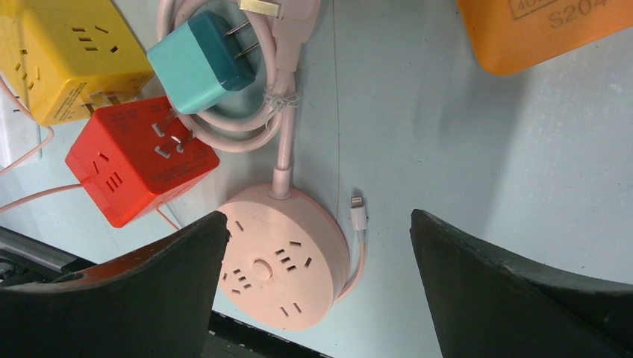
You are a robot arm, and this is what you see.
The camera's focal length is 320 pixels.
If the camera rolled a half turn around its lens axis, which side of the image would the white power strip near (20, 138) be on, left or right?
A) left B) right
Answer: B)
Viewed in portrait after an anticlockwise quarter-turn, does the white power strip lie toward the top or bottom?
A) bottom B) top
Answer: A)
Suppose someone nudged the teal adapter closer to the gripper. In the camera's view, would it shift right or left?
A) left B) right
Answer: B)
